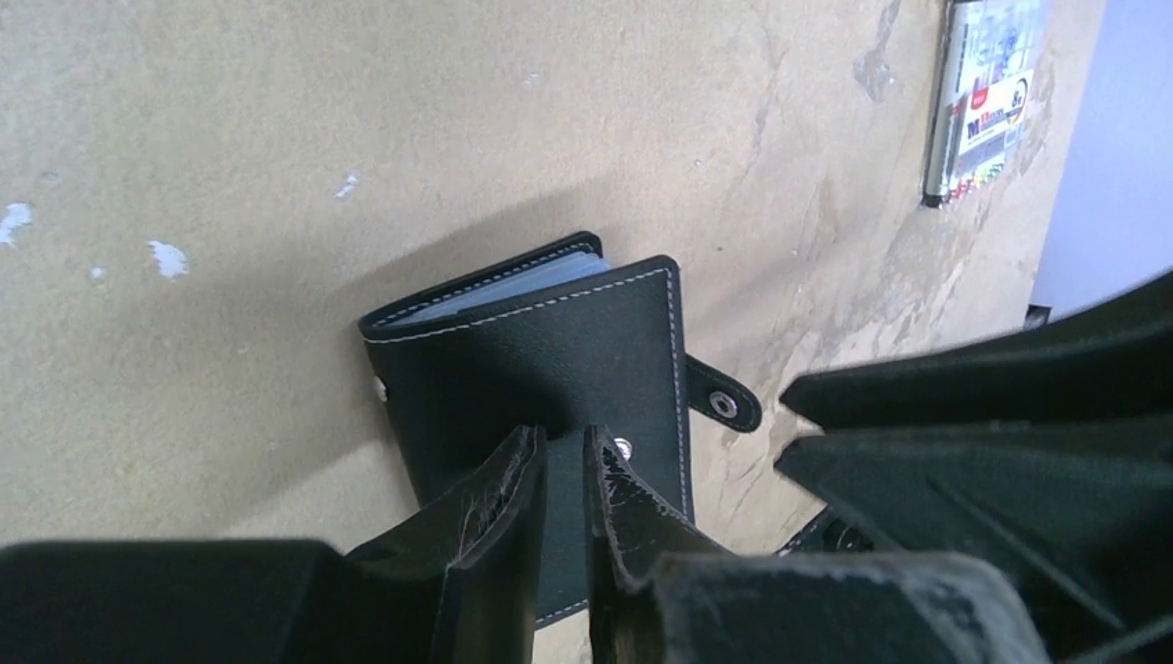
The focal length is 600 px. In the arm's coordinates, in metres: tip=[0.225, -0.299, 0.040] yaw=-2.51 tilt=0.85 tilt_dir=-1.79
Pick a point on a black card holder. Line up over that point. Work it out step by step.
Black card holder: pixel (559, 358)
Where the gripper would land: (492, 396)
Offset right in the image ≈ 0.004 m
Offset up in the image ≈ 0.018 m
Image right, in the arm's axes = (cos(yaw), sin(yaw)) = (cos(-2.51), sin(-2.51)) = (-0.807, -0.590)
Image up, in the arm's axes = (-sin(yaw), cos(yaw)) = (0.590, -0.807)
Move = offset right × image right + offset up × image up = 0.004 × (-0.807, -0.590) + 0.018 × (0.590, -0.807) = (0.007, -0.017) m
Target = tip + move = (0.225, -0.299) + (0.007, -0.017) = (0.232, -0.316) m
Length of the move = √(0.007² + (-0.017)²) = 0.018 m
Lined up to begin with (within 0.02 m)? 0.018 < 0.02, so yes
